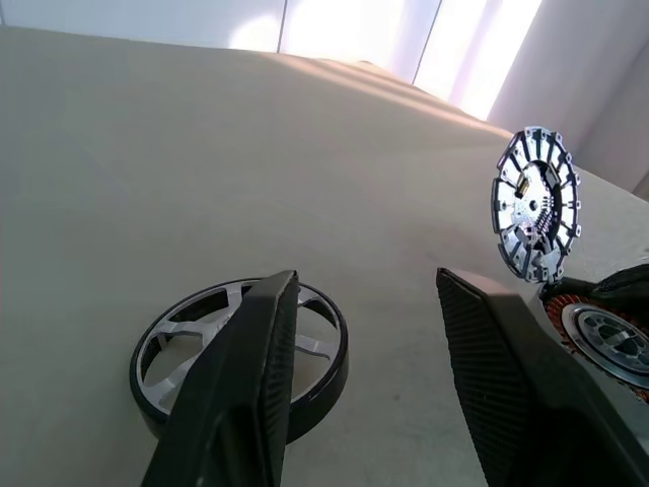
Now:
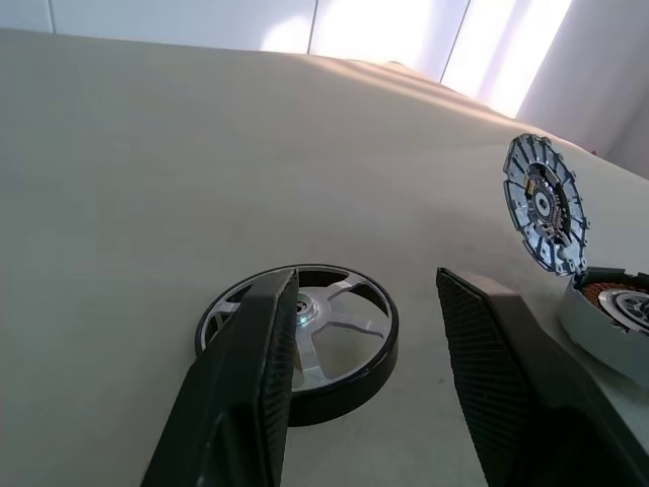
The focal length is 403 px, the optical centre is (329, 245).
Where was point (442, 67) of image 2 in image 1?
[414, 68]
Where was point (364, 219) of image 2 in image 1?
[324, 228]
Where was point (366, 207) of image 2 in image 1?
[327, 215]
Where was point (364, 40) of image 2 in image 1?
[335, 39]
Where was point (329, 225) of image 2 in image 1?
[286, 235]
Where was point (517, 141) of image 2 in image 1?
moved
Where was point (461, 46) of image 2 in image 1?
[433, 47]
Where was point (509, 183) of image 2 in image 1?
moved
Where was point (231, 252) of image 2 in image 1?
[179, 265]
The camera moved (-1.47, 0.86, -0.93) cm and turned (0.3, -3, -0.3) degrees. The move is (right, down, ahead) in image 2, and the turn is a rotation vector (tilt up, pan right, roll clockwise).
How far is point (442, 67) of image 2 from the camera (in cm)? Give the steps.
In image 1: (414, 68)
Lens distortion: small
Without the rotation = (414, 68) rotated by (-0.3, 3, 0.3) degrees = (437, 69)
Disparity in x = 437 − 442 = -5 px, too small to triangulate
Estimated depth ≈ 96.3 cm
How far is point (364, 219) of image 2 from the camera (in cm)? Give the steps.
In image 1: (324, 228)
Lens distortion: small
Without the rotation = (324, 228) rotated by (-0.3, 3, 0.3) degrees = (345, 230)
Disparity in x = 345 − 364 = -19 px
Pixels from centre = 345 − 329 = 16 px
Depth = (focal length × move right − pixels from centre × move ahead) ÷ disparity = (403 × (-1.47) − 16 × (-0.93)) ÷ (-19) = (-592.41 − (-14.88)) ÷ (-19) = -577.53 ÷ (-19) = 30.4 cm
